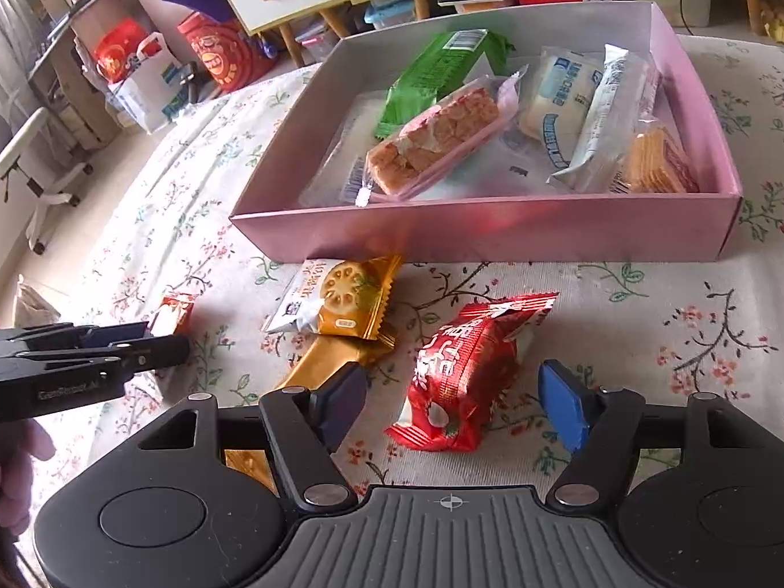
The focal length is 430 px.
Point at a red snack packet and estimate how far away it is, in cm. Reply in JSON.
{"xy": [469, 361], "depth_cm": 12.5}
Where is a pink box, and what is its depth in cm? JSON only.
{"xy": [574, 226], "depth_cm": 17.6}
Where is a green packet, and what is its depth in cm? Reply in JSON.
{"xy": [441, 69], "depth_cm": 24.0}
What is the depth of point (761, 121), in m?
0.213
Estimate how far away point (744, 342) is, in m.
0.151
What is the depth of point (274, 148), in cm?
24.7
